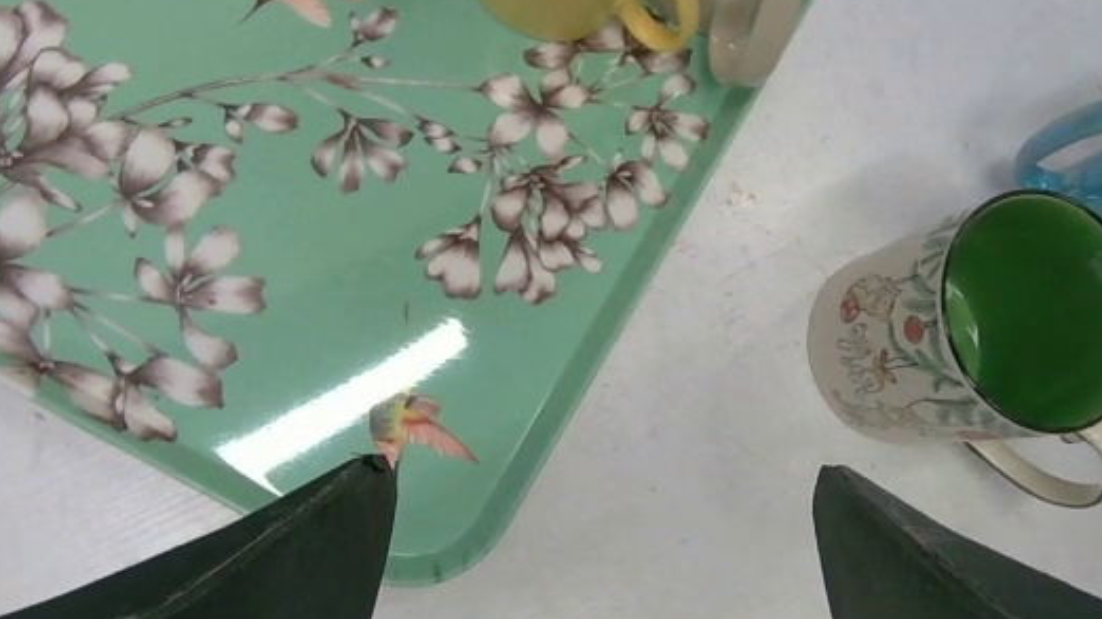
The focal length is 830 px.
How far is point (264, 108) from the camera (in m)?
0.36
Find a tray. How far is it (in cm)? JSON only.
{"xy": [273, 244], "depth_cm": 35.4}
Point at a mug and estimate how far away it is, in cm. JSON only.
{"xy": [991, 328], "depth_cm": 42.3}
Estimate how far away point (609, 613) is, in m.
0.38
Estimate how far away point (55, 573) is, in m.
0.32
